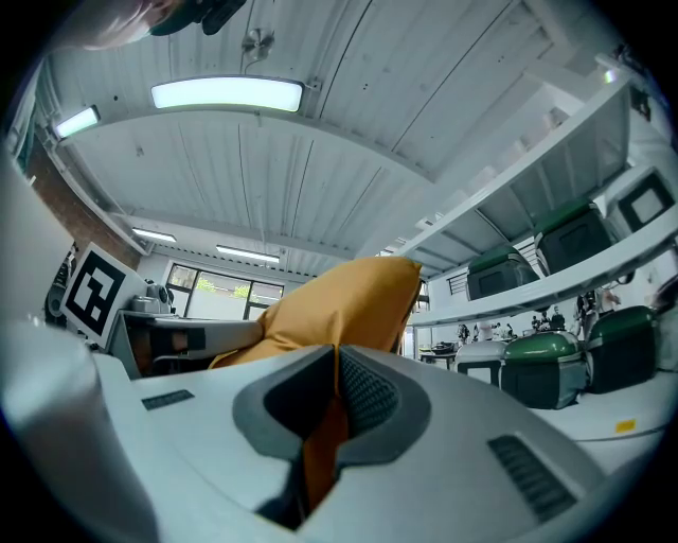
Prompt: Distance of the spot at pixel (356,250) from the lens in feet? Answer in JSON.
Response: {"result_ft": 10.1}

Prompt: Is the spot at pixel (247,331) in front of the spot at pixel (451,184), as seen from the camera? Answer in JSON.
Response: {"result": true}

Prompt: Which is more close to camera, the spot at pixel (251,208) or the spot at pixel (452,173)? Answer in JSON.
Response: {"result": "spot at pixel (452,173)"}

